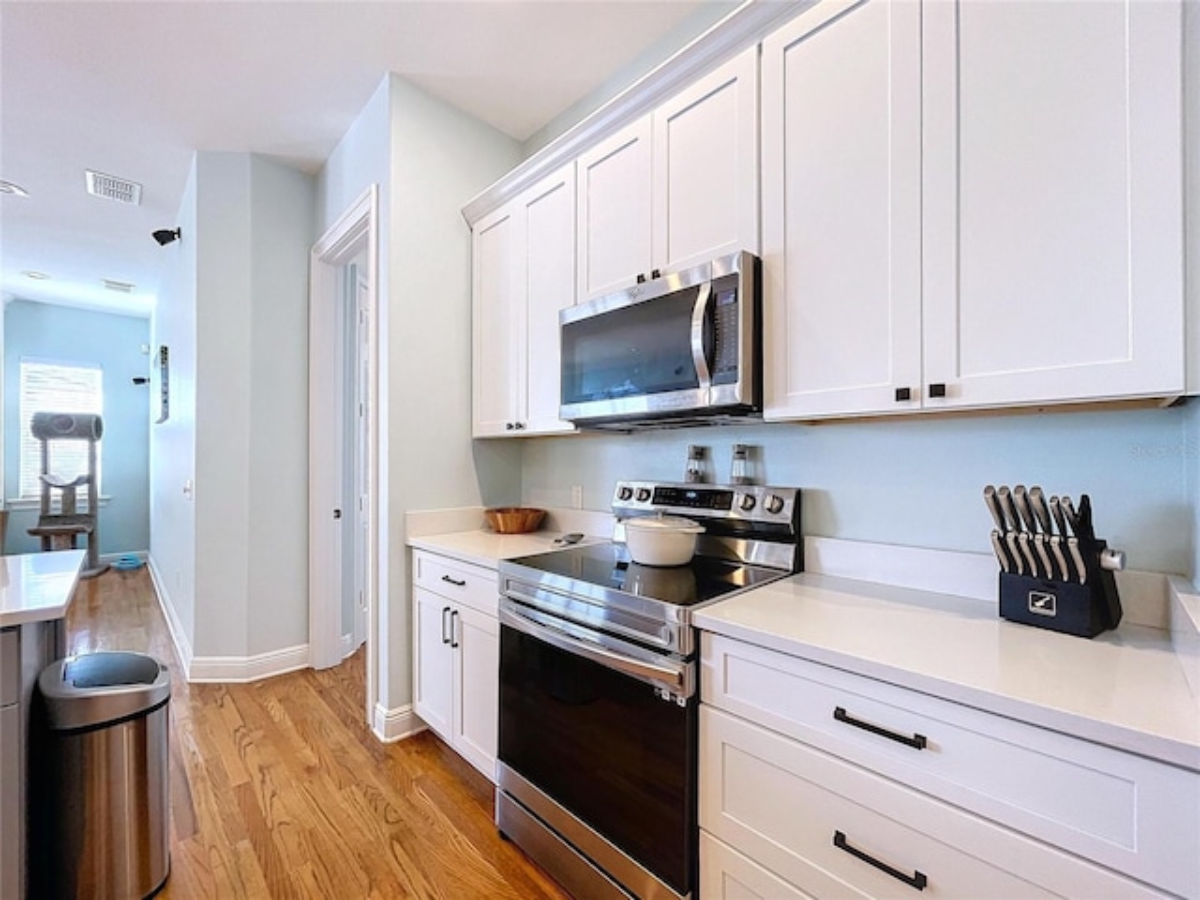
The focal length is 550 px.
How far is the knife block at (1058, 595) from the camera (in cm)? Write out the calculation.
Edges: (998, 591), (1118, 591)
Real size ~ 24.4 cm
Apparent size = 1118 - 998 = 120 px
Distance = focal length * real size / apparent size = 550 * 24.4 / 120 = 111.8 cm
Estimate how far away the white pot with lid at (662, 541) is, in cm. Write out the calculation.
Edges: (623, 529), (703, 529)
Real size ~ 25.8 cm
Apparent size = 703 - 623 = 80 px
Distance = focal length * real size / apparent size = 550 * 25.8 / 80 = 177.4 cm
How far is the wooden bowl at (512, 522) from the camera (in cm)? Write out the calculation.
Edges: (485, 519), (546, 519)
Real size ~ 28.3 cm
Apparent size = 546 - 485 = 61 px
Distance = focal length * real size / apparent size = 550 * 28.3 / 61 = 255.2 cm
